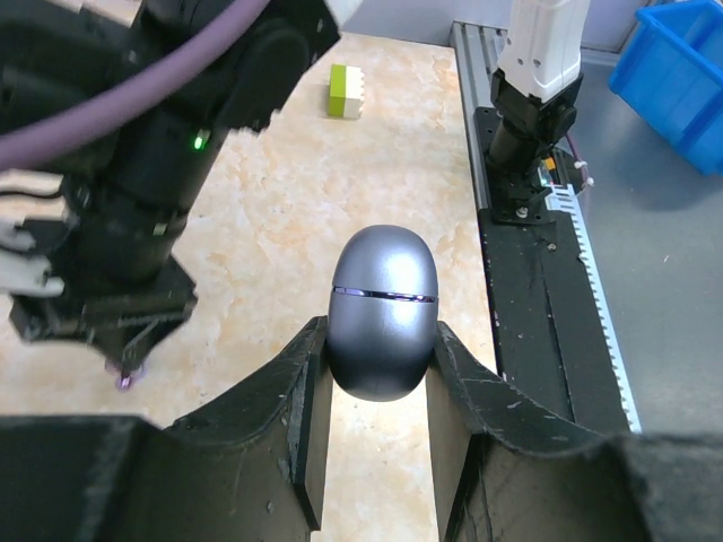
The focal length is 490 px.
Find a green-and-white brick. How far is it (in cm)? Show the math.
Position in the image: (343, 73)
Endpoints: (344, 117), (348, 65)
Size in the image = √((348 − 344)² + (117 − 65)²) = 52 px
Actual size ≈ 7.0 cm
Distance from the camera = focal length × actual size ÷ size in the image = 490 × 7.0 ÷ 52 = 66.0 cm
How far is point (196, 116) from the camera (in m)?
0.232
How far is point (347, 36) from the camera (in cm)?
72.7
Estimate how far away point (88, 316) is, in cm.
25.8
